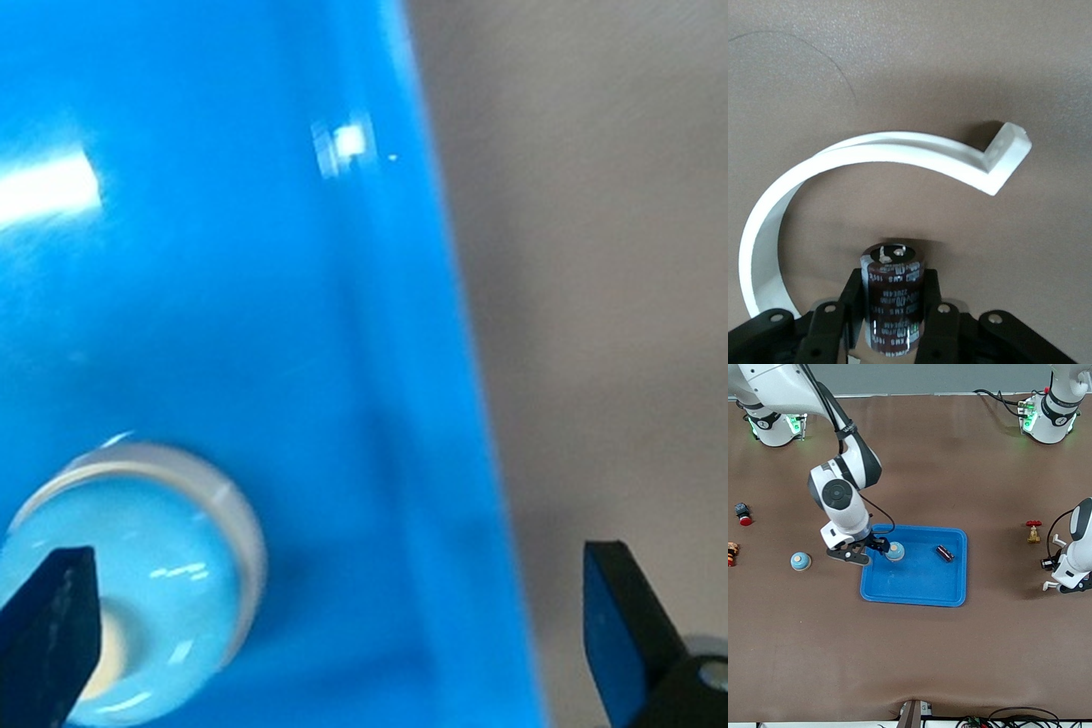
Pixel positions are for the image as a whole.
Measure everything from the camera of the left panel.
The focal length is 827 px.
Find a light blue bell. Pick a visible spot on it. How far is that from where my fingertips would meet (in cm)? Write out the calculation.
Where the fingertips would meet: pixel (340, 558), depth ~ 16.4 cm
Light blue bell: pixel (145, 575), depth ~ 18.3 cm
Forward = object depth - fingertip depth = 18.3 - 16.4 = 1.9 cm
Right of the fingertips ~ -4.5 cm
Down from the fingertips ~ 1.1 cm
Total distance = sqrt(forward**2 + right**2 + down**2) = sqrt(1.9**2 + (-4.5)**2 + 1.1**2) = 5.0 cm
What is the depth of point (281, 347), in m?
0.207
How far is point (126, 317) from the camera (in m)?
0.209
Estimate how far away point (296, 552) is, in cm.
21.4
